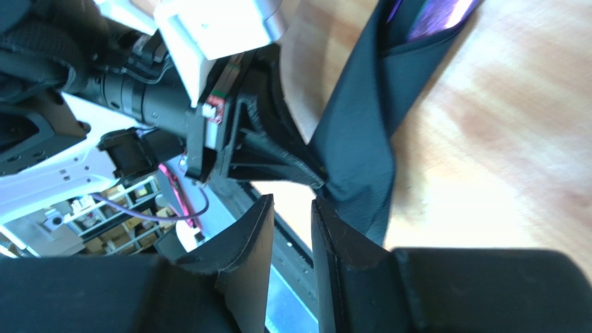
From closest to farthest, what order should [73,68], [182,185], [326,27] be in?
[73,68], [326,27], [182,185]

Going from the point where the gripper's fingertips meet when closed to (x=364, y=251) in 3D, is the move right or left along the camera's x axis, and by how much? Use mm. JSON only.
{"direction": "right", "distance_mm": 20}

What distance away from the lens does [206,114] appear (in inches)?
6.24

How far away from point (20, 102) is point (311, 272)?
352 millimetres

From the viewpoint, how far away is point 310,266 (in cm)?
40.5

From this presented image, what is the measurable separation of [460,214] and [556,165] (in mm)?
61

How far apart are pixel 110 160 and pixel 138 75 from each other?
1.135ft

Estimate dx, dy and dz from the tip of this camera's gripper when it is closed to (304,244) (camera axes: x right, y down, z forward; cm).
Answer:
(1.6, 8.7, 24.3)

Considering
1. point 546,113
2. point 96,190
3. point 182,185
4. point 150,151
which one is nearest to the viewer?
point 546,113

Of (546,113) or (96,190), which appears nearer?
(546,113)

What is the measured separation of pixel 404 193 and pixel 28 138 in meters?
0.242

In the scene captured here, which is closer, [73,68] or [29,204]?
[73,68]

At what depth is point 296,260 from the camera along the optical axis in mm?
425

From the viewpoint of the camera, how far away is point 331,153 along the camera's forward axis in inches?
8.69

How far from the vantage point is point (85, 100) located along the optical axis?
18.5 cm

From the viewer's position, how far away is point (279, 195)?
372mm

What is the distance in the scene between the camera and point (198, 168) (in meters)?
0.202

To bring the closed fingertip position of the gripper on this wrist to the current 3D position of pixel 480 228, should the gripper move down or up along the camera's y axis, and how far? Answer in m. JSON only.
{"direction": "down", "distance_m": 0.020}

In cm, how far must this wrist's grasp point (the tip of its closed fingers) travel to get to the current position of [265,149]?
6.9

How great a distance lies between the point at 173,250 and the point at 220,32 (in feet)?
13.336

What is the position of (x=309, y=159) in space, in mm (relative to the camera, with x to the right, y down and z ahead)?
(13, -4, 229)

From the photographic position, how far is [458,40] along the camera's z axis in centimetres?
13.7

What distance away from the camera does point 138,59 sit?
0.565 feet

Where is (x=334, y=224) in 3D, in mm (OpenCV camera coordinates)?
(14, 20, 102)

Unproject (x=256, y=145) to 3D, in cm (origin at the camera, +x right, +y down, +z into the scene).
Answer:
(-2.5, -1.4, 20.9)
